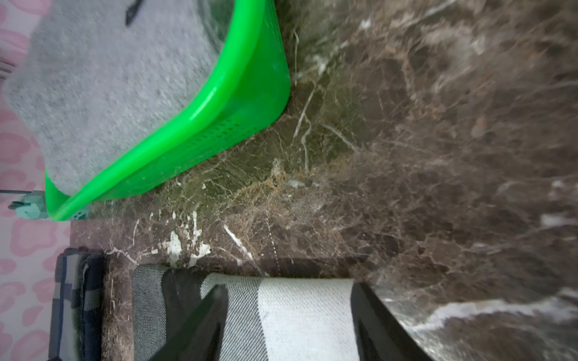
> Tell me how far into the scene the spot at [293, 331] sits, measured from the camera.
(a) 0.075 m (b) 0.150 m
b
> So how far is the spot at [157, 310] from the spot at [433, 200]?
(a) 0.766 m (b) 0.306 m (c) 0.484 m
b
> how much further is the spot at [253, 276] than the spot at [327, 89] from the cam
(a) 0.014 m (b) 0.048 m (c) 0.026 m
c
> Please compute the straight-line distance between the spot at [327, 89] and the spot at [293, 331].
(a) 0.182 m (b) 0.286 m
a
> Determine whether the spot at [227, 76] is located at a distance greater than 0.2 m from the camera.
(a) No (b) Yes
a
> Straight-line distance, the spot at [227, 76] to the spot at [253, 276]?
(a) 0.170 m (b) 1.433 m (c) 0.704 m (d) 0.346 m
a
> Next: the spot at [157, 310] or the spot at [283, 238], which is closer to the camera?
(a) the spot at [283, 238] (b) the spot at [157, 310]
a
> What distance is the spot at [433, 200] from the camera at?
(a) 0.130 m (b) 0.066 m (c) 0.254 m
a
